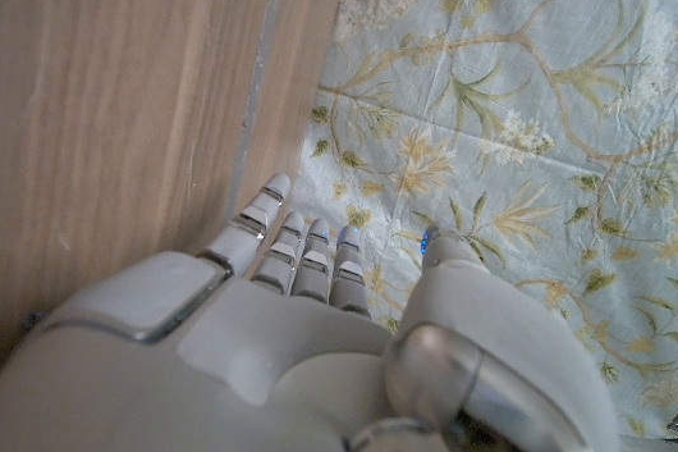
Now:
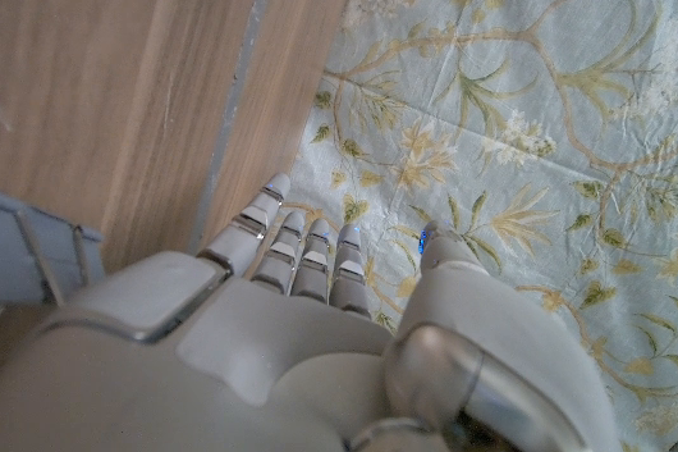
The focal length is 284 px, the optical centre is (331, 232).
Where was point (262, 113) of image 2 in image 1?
[267, 148]
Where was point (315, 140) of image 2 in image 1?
[314, 154]
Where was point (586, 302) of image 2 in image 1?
[588, 290]
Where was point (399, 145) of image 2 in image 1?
[398, 153]
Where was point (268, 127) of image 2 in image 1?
[272, 158]
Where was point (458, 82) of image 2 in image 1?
[452, 87]
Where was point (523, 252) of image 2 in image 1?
[526, 248]
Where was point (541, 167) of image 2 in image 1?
[540, 164]
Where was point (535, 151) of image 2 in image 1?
[533, 150]
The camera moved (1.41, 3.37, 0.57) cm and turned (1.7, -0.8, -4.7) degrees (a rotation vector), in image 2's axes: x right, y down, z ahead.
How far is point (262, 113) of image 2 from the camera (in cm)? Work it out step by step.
Match in image 1: (267, 148)
Lens distortion: small, but non-square pixels can throw off triangulation
Depth ≈ 27.3 cm
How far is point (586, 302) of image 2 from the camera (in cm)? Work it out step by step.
Match in image 1: (588, 290)
Lens distortion: small
With the camera's turn undone = (588, 290) rotated by (-1.7, 0.8, 4.7) degrees = (591, 321)
Shift in y = 321 - 302 = 19 px
Pixels from centre = 321 - 232 = 89 px
Depth = (focal length * move down - pixels from centre * move ahead) / shift = (284 * 3.37 - 89 * 0.57) / 19 = (957.08 - 50.73) / 19 = 906.35 / 19 = 47.7 cm
